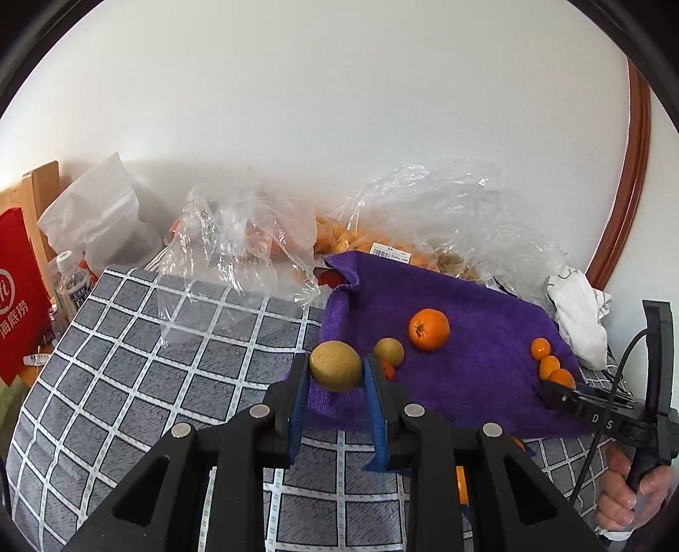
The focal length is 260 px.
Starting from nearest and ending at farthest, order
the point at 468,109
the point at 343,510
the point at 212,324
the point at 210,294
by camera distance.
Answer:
the point at 343,510 < the point at 212,324 < the point at 210,294 < the point at 468,109

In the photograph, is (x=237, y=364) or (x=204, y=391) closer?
(x=204, y=391)

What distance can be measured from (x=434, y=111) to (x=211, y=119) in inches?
14.73

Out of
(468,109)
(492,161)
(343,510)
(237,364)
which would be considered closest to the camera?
(343,510)

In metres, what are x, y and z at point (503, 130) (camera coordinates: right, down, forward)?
(0.301, -0.296, 0.326)

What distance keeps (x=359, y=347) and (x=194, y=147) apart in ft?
1.414

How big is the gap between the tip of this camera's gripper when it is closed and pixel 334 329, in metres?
0.077

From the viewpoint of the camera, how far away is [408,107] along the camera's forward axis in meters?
0.327

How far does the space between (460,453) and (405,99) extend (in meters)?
0.448

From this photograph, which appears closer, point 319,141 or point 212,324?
point 212,324

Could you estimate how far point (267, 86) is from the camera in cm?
31.0

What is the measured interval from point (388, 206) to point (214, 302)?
281 millimetres

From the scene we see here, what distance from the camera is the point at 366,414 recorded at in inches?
6.50

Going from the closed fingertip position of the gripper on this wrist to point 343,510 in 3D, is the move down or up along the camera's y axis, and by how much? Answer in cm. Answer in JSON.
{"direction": "down", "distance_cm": 10.1}

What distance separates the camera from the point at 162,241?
438 millimetres

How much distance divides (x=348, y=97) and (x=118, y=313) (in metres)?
0.426

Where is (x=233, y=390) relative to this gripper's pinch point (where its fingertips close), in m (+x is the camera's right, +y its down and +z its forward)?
(-0.079, 0.039, 0.052)

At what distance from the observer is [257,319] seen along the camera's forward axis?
0.790 ft

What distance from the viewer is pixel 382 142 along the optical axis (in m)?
0.364

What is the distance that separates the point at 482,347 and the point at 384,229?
0.721 ft

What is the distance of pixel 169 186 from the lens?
1.301 feet

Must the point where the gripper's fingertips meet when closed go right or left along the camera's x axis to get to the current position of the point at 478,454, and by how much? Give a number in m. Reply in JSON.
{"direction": "right", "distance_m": 0.043}

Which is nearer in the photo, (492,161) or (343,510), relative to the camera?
(343,510)

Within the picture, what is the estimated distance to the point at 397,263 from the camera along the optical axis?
0.323m

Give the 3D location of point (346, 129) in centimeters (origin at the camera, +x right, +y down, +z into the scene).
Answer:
(1.7, -26.2, 35.3)

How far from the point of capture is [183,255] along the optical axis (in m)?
0.243

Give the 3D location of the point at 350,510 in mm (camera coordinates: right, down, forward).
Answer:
(9, 137, 125)
